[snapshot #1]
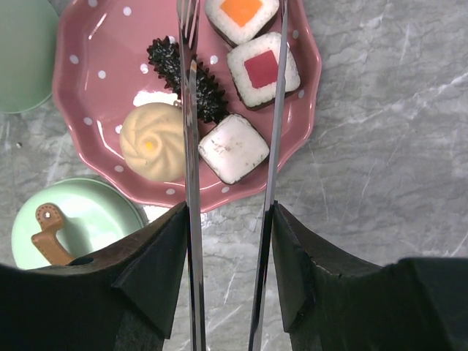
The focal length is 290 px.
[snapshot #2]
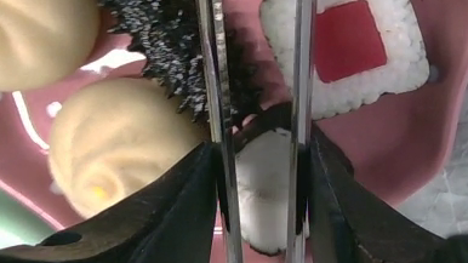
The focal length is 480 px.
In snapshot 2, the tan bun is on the left.
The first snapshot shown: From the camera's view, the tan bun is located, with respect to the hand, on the left.
